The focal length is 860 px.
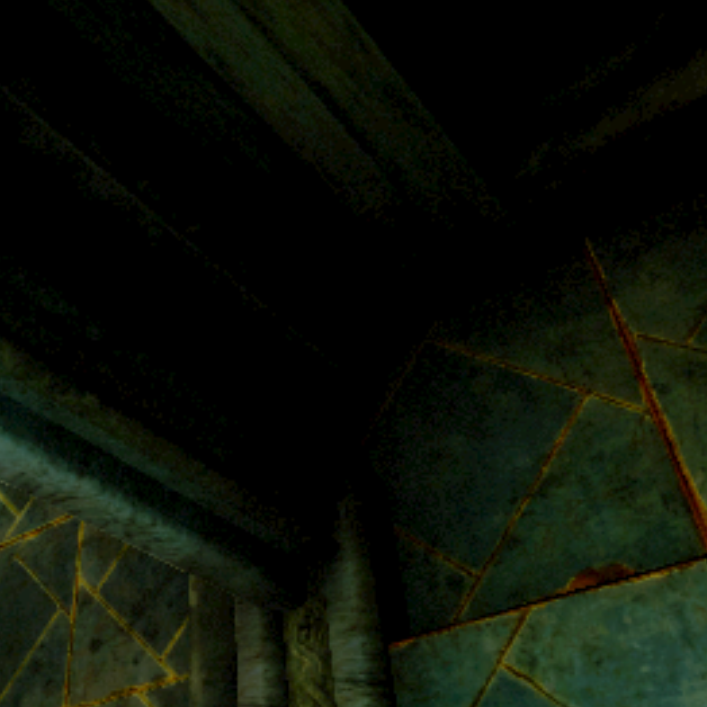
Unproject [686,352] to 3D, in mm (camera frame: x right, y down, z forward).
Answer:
(827, -14, 2408)

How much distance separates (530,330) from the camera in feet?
8.93

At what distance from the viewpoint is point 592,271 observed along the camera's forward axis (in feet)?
8.88

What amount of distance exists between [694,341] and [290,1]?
1.35 m

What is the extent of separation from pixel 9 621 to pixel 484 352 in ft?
9.29

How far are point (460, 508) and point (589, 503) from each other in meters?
0.36

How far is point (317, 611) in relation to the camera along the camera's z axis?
2.55 meters

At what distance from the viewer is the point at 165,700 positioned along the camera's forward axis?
3.40 m

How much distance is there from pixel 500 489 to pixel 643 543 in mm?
397

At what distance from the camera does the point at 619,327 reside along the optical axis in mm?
2554

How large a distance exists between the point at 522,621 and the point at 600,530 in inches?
12.0

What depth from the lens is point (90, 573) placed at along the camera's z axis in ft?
13.0

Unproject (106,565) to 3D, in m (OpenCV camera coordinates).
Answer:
(-1.16, 0.98, 3.94)

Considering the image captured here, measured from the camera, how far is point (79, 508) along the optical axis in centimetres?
200

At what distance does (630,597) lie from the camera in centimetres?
216

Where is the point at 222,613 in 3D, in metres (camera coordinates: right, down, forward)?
(-0.47, 0.89, 3.01)

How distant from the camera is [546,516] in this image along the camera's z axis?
2.42 m
